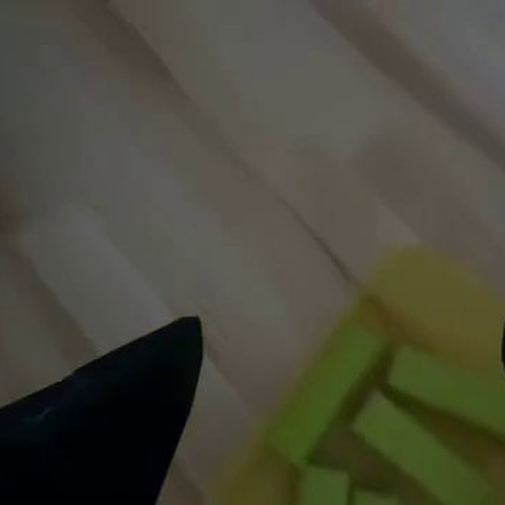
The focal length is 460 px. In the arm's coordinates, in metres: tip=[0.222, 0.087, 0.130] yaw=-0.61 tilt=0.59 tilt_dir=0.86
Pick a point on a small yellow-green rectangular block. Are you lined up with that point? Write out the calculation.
Small yellow-green rectangular block: pixel (323, 483)
Where the gripper would land: (313, 349)
Gap right in the picture ≈ 0.004 m
Gap up in the picture ≈ -0.067 m
Picture right, in the arm's axes = (cos(yaw), sin(yaw)) = (cos(-0.61), sin(-0.61)) = (0.820, -0.573)
Picture up, in the arm's axes = (-sin(yaw), cos(yaw)) = (0.573, 0.820)
Move = gap right × picture right + gap up × picture up = 0.004 × (0.820, -0.573) + (-0.067) × (0.573, 0.820) = (-0.035, -0.057) m
Target = tip + move = (0.222, 0.087) + (-0.035, -0.057) = (0.187, 0.030) m
Length of the move = √((-0.035)² + (-0.057)²) = 0.067 m
Lined up (within 0.02 m)? 0.067 ≥ 0.02, so no
